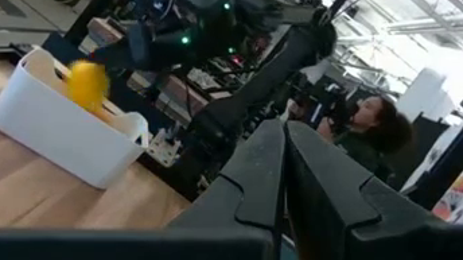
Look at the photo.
is the glossy round yellow toy fruit near [88, 78] narrow enough for a gripper opening of 0.06 meters? True or false?
True.
right or left: to end up in the horizontal centre of the frame, which way does the white basket near [34, 115] move?
right
So if the glossy round yellow toy fruit near [88, 78] were to go to where the white basket near [34, 115] is, what's that move in the camera's left/right, up/down and forward/back? (in metres)
left 0.060, down 0.044, back 0.018
